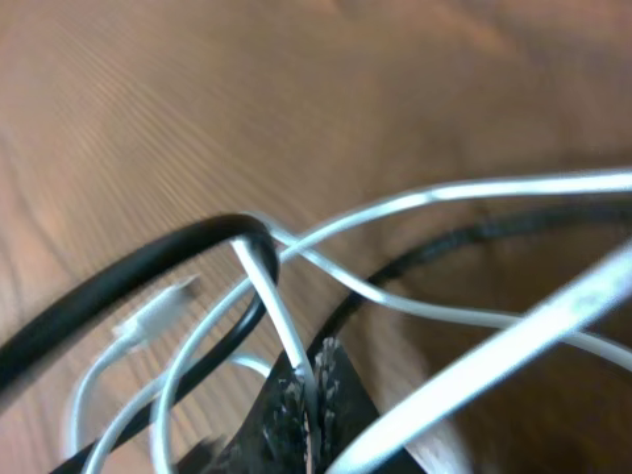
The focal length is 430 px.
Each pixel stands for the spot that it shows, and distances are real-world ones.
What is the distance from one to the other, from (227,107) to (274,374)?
146 mm

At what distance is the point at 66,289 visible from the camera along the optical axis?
0.249 m

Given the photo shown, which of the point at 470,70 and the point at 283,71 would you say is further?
the point at 283,71

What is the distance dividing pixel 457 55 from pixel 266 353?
11.5 centimetres

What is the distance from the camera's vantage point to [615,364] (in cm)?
9.3

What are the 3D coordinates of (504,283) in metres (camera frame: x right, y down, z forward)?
(0.047, 0.012, 0.109)

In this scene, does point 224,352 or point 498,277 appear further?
point 224,352

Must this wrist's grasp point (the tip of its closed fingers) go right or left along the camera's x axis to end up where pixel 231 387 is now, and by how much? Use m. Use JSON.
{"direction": "left", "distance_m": 0.028}

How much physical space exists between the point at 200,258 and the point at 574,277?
136 mm

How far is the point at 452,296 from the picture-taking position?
0.116 m

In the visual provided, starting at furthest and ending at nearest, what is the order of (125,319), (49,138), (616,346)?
(49,138), (125,319), (616,346)

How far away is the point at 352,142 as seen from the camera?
14.7cm

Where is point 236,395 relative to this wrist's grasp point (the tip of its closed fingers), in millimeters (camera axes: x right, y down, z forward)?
(-25, 23, 58)

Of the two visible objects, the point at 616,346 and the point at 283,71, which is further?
the point at 283,71

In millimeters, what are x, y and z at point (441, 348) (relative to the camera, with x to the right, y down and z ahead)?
(33, 30, 115)

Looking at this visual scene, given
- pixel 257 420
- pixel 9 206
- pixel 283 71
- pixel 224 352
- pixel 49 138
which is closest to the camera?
pixel 257 420

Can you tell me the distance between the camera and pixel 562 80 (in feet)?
0.365

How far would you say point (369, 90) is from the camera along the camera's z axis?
14.7 cm

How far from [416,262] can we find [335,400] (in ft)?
0.211

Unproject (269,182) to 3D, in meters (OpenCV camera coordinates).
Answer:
(-0.018, -0.021, 0.167)

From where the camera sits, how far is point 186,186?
199 millimetres

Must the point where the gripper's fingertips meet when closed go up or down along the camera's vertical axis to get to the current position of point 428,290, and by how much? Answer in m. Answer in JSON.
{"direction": "up", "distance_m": 0.020}

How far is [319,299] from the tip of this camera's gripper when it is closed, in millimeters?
48

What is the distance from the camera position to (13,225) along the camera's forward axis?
326mm

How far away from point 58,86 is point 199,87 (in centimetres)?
20.0

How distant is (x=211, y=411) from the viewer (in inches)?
6.26

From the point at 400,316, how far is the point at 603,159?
63mm
